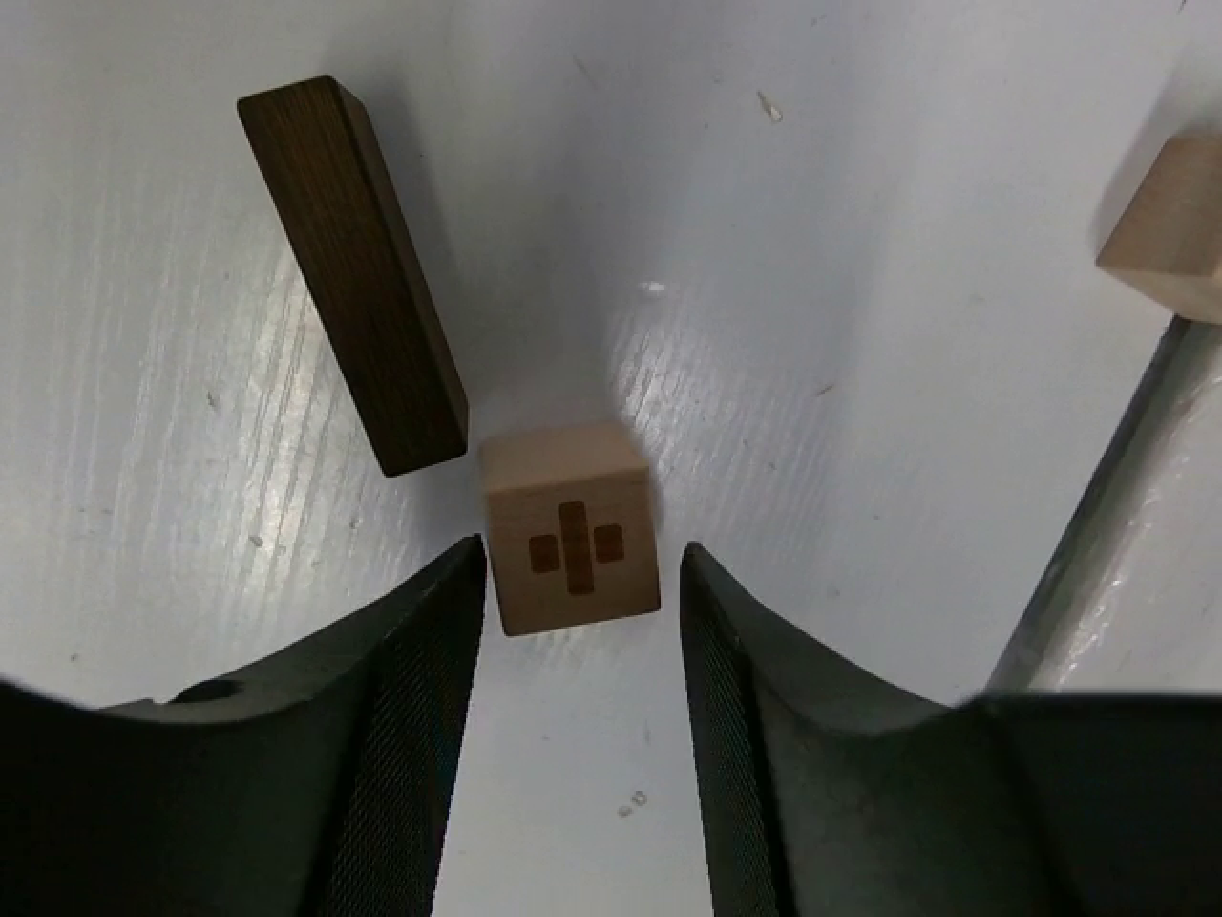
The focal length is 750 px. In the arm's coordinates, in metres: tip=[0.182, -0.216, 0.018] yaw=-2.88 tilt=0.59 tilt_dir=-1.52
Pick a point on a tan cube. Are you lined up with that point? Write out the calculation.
Tan cube: pixel (566, 491)
Going straight down, the gripper lands at: (578, 552)
Gap right in the image ≈ -0.004 m
Gap up in the image ≈ 0.018 m
Image right, in the arm's axes = (cos(yaw), sin(yaw)) = (cos(-2.88), sin(-2.88)) = (-0.966, -0.259)
Image up, in the arm's axes = (-sin(yaw), cos(yaw)) = (0.259, -0.966)
Move = gap right * image right + gap up * image up = -0.004 * (-0.966, -0.259) + 0.018 * (0.259, -0.966) = (0.009, -0.016) m
Goal = tip + move = (0.182, -0.216) + (0.009, -0.016) = (0.191, -0.232) m
Distance to move = sqrt(0.009^2 + (-0.016)^2) = 0.018 m
Lined up (within 0.02 m)? 0.018 < 0.02, so yes
